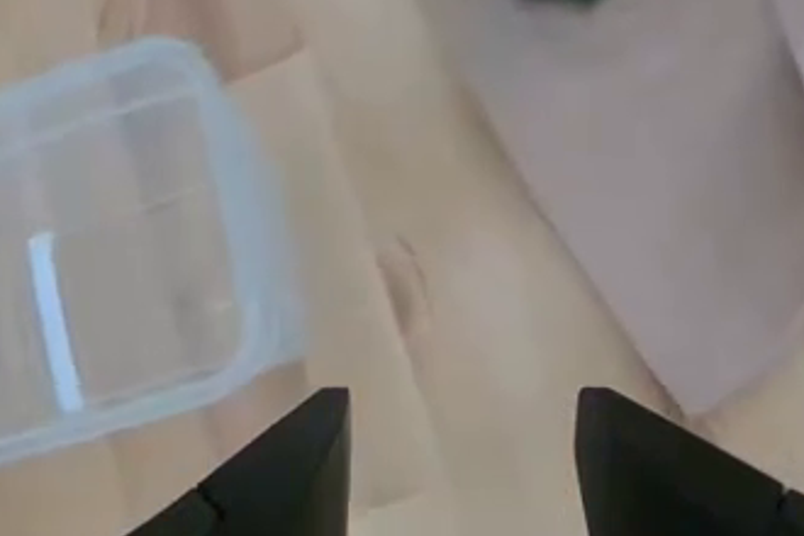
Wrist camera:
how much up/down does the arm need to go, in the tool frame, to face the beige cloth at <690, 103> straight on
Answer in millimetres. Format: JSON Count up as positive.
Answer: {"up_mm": 15}
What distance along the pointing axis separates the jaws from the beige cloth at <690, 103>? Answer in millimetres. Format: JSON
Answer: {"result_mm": 202}
